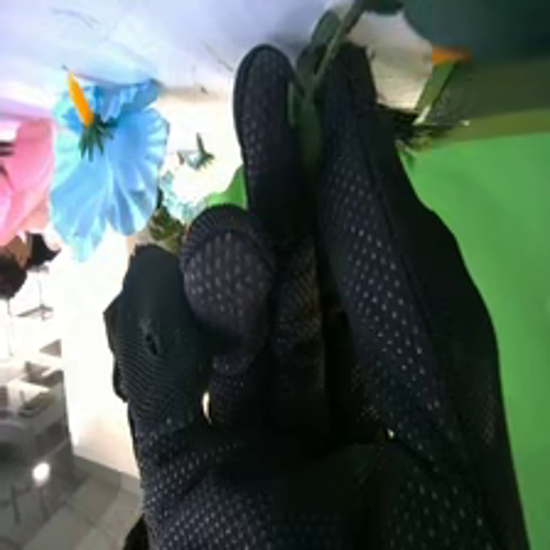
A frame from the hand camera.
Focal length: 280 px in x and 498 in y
1. Work out how far the spot at pixel (x=109, y=509) is from the camera's viewpoint. Reply in plain English.
I'd say 2.94m.
2. How far back from the lens is the spot at pixel (x=109, y=524)? Reply in plain English.
Close to 2.85m.
3. Estimate the true distance between the spot at pixel (x=531, y=337) and the spot at pixel (x=62, y=499). Reply in plain English.
My estimate is 4.03m.
4. Work out how far the spot at pixel (x=94, y=516) is from the spot at pixel (x=109, y=509). Reply in plain English.
Roughly 0.14m in a straight line.
5. Report the depth value at the spot at pixel (x=531, y=337). Reply in plain English.
The depth is 0.93m.
6. Kindly provide the distance between the spot at pixel (x=128, y=504) and the spot at pixel (x=20, y=475). Reply in plain English.
roughly 1.31m
7. Say the depth of the spot at pixel (x=20, y=475). Reply in plain English.
3.12m.
